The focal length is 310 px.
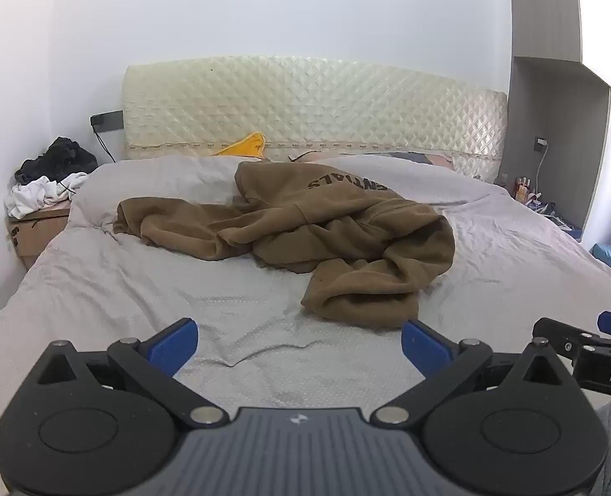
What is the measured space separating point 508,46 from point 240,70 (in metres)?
1.481

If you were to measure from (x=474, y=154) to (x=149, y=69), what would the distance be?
5.258 feet

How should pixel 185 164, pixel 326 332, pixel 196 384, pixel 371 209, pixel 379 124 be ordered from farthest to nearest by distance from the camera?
pixel 379 124 → pixel 185 164 → pixel 371 209 → pixel 326 332 → pixel 196 384

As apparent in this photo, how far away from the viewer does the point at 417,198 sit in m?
1.137

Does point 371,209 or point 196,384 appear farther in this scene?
point 371,209

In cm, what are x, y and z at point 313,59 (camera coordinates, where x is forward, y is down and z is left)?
(114.9, -78.2, -3.5)

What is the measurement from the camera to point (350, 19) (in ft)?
3.693

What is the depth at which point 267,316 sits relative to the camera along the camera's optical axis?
581mm

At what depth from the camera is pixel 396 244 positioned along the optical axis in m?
0.680

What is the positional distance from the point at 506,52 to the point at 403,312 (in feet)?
5.638

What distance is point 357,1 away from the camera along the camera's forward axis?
108.6 cm

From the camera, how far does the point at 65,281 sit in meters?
0.628

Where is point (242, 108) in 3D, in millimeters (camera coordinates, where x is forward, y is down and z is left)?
(1188, -565, 258)

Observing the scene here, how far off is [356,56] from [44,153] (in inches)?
60.07

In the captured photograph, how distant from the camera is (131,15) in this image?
0.949 meters

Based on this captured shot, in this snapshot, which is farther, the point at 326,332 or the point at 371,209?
the point at 371,209

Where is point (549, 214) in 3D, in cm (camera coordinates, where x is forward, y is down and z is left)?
(147.0, -20.0, -145.2)

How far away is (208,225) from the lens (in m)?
0.851

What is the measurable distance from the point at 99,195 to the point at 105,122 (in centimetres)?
53.4

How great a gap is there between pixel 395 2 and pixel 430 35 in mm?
236

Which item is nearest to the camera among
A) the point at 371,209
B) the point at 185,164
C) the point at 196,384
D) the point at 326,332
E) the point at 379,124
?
the point at 196,384

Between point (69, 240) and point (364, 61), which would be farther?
point (364, 61)

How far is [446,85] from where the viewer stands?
1.273 meters
